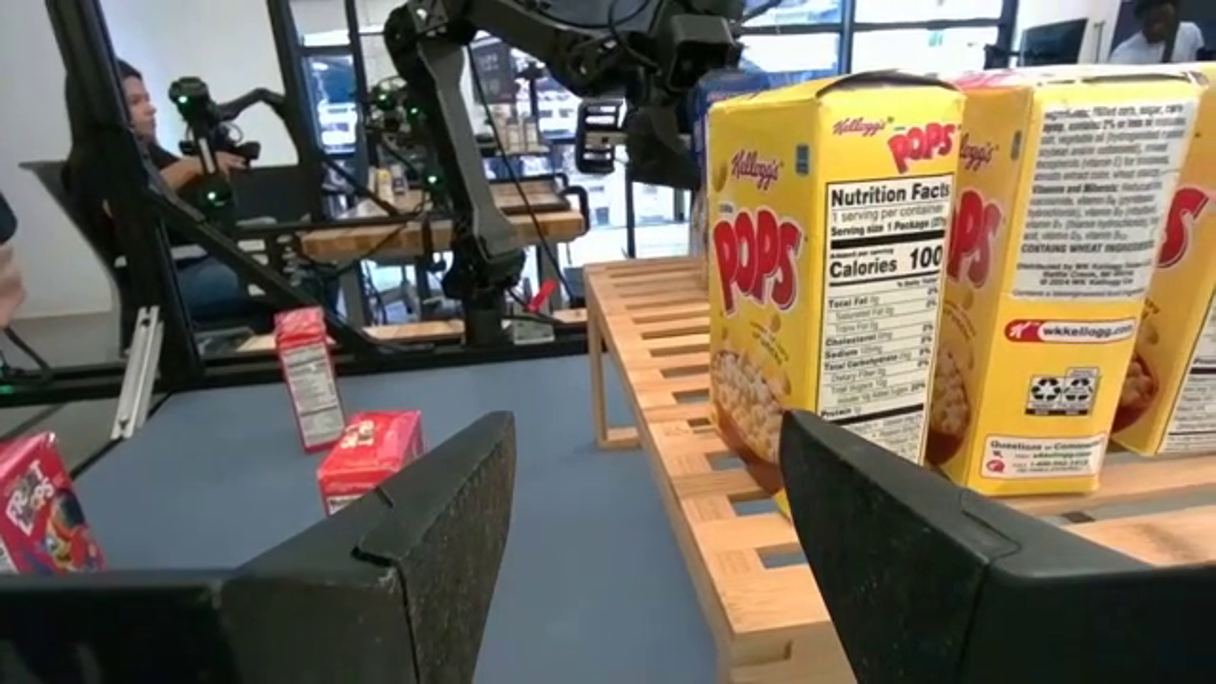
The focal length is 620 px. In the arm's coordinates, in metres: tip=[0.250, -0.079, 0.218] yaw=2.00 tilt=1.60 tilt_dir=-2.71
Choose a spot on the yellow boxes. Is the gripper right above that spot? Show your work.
Yellow boxes: pixel (836, 285)
Going straight down, the gripper lands: below the image
Error right in the image: about 0.048 m
Error up in the image: about 0.054 m
Image right, in the arm's axes = (cos(yaw), sin(yaw)) = (cos(2.00), sin(2.00)) = (-0.416, 0.909)
Image up, in the arm's axes = (-sin(yaw), cos(yaw)) = (-0.909, -0.416)
Move = error right * image right + error up * image up = 0.048 * (-0.416, 0.909) + 0.054 * (-0.909, -0.416) = (-0.069, 0.021) m
Target = tip + move = (0.250, -0.079) + (-0.069, 0.021) = (0.181, -0.058) m
Distance to move = sqrt((-0.069)^2 + 0.021^2) = 0.072 m
Lined up (within 0.02 m)? 0.072 >= 0.02, so no
